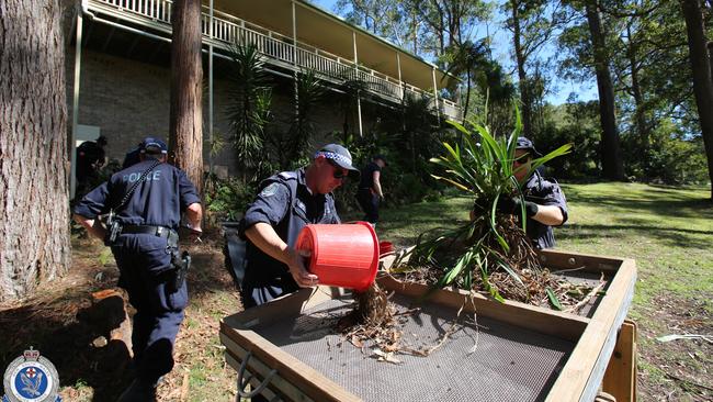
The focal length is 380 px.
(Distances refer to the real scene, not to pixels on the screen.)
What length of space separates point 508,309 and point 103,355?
10.3ft

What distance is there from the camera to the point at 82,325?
3.06 m

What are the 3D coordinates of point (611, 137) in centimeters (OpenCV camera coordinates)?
(1365, -338, 2019)

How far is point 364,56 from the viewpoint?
19656 millimetres

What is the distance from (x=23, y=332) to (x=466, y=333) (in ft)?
10.8

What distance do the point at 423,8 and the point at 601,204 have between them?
23.3 metres

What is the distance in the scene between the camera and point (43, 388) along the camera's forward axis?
206cm

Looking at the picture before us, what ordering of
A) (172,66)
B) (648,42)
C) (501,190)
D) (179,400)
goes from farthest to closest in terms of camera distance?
(648,42), (172,66), (179,400), (501,190)

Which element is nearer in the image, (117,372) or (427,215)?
(117,372)

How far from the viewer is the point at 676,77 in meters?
20.7

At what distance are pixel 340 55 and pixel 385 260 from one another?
63.3 ft

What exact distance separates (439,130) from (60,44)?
1460cm

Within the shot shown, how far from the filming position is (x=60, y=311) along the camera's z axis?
313 centimetres

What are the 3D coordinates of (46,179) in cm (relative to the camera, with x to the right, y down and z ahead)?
(-280, -19, 341)

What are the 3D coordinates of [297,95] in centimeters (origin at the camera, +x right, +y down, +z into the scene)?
(-177, -319, 1136)

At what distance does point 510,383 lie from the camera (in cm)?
117

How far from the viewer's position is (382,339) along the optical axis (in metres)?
1.48

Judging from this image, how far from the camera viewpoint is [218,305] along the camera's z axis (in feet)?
14.0

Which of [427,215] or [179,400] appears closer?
[179,400]

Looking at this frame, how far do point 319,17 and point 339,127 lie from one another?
175 inches

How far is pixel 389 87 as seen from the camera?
17016 mm

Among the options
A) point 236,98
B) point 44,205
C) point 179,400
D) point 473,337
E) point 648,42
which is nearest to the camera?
point 473,337

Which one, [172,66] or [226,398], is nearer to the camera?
[226,398]
